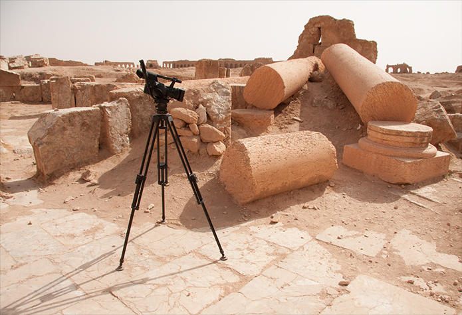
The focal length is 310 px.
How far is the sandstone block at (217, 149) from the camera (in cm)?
487.5
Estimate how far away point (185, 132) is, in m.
4.83
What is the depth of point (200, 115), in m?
4.87
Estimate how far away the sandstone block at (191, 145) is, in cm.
485.9
